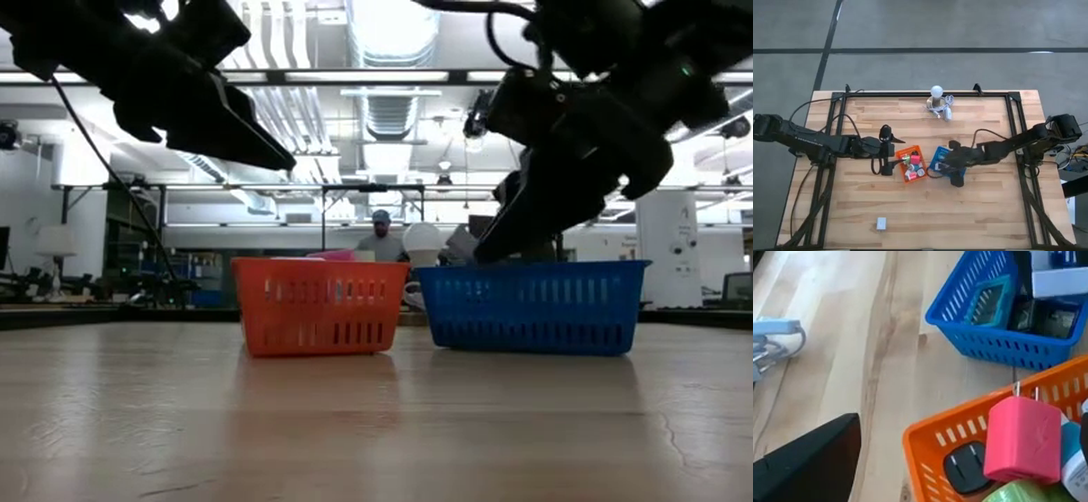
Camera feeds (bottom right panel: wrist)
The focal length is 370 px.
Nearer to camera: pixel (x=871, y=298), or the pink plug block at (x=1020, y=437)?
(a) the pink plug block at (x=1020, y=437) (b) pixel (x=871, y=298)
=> (a) the pink plug block at (x=1020, y=437)
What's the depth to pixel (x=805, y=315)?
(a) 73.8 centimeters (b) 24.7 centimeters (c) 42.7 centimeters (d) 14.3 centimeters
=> (c) 42.7 centimeters
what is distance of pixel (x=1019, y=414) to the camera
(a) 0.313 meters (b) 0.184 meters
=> (b) 0.184 meters
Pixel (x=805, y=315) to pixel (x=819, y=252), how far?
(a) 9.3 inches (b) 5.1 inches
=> (b) 5.1 inches
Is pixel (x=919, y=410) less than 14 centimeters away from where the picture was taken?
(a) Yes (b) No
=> (b) No
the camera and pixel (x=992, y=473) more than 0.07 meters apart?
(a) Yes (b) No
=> (a) Yes
